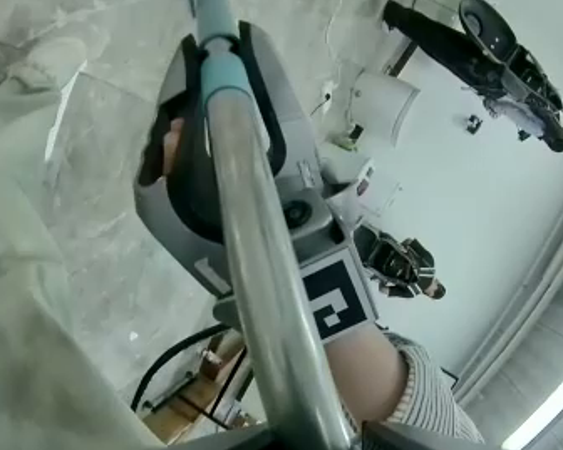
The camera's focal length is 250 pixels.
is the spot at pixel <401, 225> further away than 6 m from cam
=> nope
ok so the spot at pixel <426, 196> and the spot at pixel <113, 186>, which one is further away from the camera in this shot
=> spot at pixel <426, 196>
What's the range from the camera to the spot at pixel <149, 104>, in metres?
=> 0.70
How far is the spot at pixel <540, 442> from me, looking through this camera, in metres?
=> 0.78
